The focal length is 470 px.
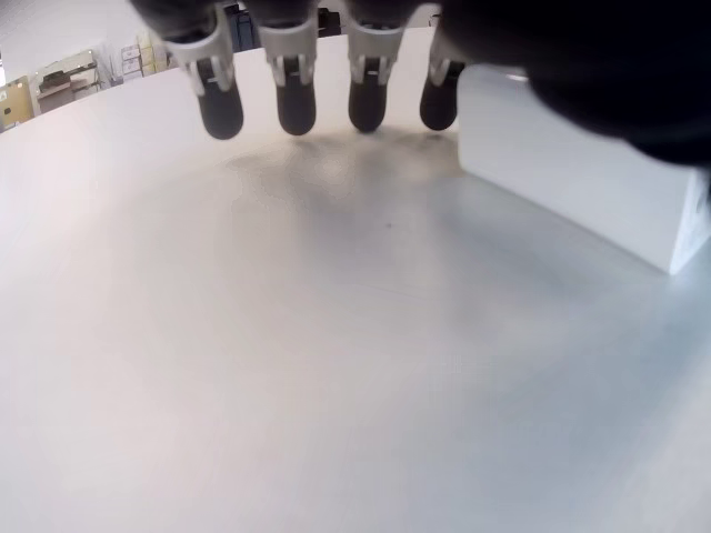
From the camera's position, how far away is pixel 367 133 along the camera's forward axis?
0.143m
